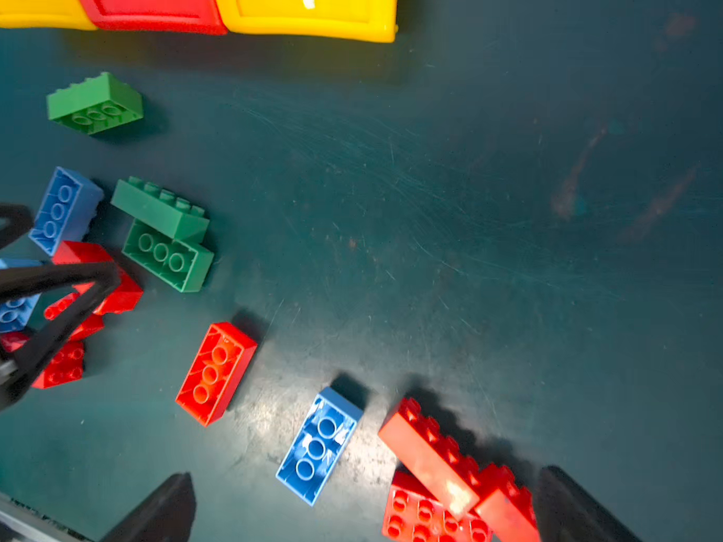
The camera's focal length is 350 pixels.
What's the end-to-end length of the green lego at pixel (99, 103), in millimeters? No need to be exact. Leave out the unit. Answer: 73
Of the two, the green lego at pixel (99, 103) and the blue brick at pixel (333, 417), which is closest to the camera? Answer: blue brick
